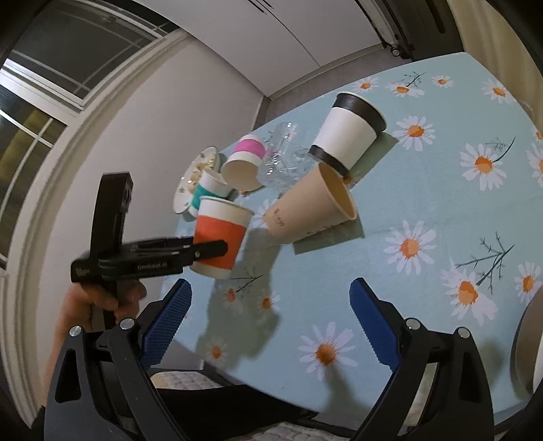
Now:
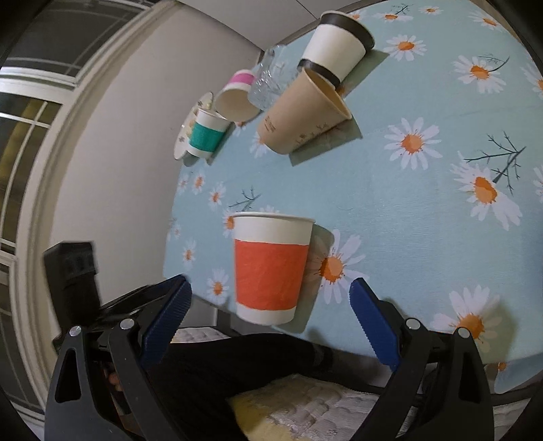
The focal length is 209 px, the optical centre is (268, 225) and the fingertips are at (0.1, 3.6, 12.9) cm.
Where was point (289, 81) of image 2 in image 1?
[301, 173]
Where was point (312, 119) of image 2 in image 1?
[319, 221]
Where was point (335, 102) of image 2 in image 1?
[342, 204]
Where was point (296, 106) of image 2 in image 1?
[306, 206]
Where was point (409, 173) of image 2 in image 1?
[403, 277]
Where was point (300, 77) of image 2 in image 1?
[312, 173]
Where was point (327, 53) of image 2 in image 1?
[339, 143]
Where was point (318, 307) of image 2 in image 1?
[312, 383]
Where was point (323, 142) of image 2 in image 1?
[327, 236]
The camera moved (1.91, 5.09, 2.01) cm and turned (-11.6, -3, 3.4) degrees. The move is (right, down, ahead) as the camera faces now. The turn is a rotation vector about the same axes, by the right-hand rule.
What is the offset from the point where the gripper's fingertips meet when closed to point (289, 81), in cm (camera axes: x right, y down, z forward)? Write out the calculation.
In image 1: (301, 173)
Lens distortion: too large to triangulate
Depth ≈ 20.9 cm
Right of the camera ≈ 2.5 cm
Down from the camera ≈ -17.6 cm
From the fingertips = (right, down, depth) - fingertips = (2.5, -17.6, 20.9) - (0.1, 3.6, 12.9) = (2.4, -21.2, 8.0) cm
If I closed now, would that point be between the fingertips? no
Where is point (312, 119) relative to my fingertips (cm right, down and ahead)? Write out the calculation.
In image 1: (319, 221)
Lens distortion: too large to triangulate
Depth ≈ 17.4 cm
Right of the camera ≈ 4.1 cm
Down from the camera ≈ -9.9 cm
From the fingertips = (right, down, depth) - fingertips = (4.1, -9.9, 17.4) - (0.1, 3.6, 12.9) = (4.0, -13.5, 4.5) cm
If I closed now, would that point be between the fingertips? no
